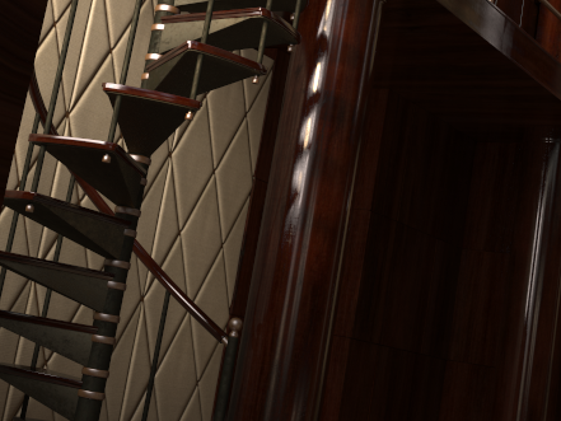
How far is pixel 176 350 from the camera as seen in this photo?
4.68 meters

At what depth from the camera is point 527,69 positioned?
192 inches

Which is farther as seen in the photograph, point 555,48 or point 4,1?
point 555,48

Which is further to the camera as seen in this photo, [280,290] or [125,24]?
[125,24]

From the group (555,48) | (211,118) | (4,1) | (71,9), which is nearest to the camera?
(4,1)

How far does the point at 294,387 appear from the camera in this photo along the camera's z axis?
3.75 metres

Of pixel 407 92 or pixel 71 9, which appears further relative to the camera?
pixel 407 92

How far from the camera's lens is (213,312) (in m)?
4.87

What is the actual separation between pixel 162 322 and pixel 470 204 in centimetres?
284

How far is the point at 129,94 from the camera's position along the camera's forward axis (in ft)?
10.4

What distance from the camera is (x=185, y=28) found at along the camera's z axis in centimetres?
353

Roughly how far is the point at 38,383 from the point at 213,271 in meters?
1.41

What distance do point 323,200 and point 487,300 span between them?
8.41ft

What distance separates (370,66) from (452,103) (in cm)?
173

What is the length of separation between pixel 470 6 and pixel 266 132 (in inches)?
46.0

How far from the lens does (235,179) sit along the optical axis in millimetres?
4932

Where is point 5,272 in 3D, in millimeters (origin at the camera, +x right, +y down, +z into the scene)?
(-900, 203, 3709)

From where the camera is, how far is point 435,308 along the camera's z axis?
19.9ft

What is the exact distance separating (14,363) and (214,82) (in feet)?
4.23

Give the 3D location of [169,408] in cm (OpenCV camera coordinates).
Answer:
(-45, 80, 467)

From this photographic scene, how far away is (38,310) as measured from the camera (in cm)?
404

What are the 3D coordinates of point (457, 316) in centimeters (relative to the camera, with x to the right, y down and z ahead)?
(96, 57, 622)

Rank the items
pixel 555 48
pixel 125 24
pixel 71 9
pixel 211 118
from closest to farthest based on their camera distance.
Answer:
pixel 71 9 < pixel 125 24 < pixel 211 118 < pixel 555 48
